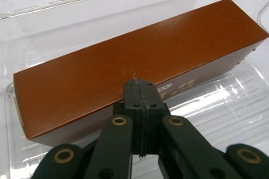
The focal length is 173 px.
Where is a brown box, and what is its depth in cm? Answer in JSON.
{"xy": [134, 64], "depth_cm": 11.3}
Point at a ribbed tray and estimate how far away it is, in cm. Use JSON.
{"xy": [229, 96], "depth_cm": 17.1}
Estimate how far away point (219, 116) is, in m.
0.162
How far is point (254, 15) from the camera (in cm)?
22.0
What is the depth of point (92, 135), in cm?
14.9
